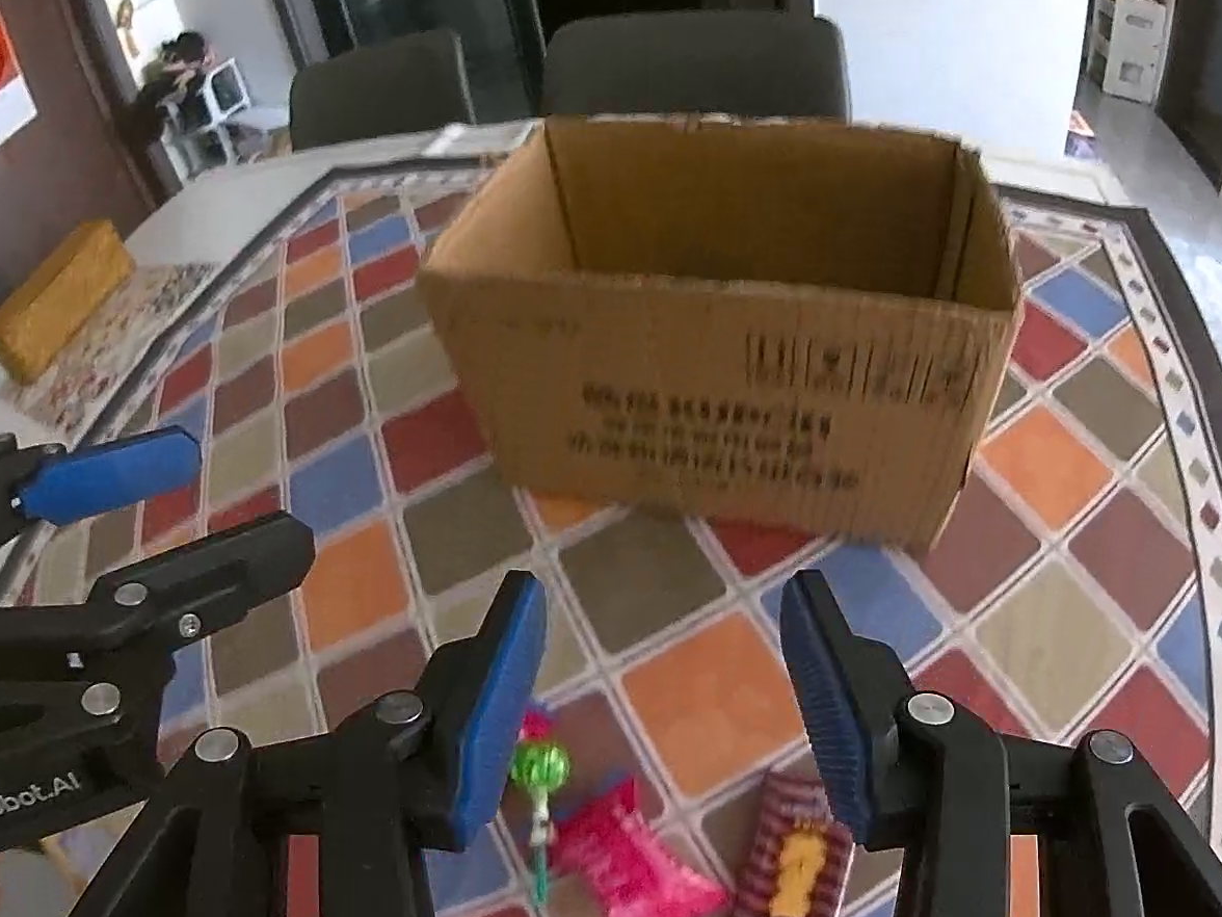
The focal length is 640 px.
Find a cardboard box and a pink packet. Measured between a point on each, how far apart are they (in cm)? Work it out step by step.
Cardboard box: pixel (766, 323), depth ≈ 20.6 cm
Pink packet: pixel (651, 891), depth ≈ 18.6 cm
Offset in the image plane ≈ 20.7 cm
Depth offset = 20.6 - 18.6 = 2.0 cm
Straight-line distance = sqrt(offset in the image plane^2 + depth offset^2) = sqrt(20.7^2 + 2.0^2) = 20.8 cm
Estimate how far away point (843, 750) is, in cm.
7.8
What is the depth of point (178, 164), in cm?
168.6
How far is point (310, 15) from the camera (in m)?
1.471
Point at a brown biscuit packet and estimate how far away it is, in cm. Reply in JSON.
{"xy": [795, 868], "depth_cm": 19.8}
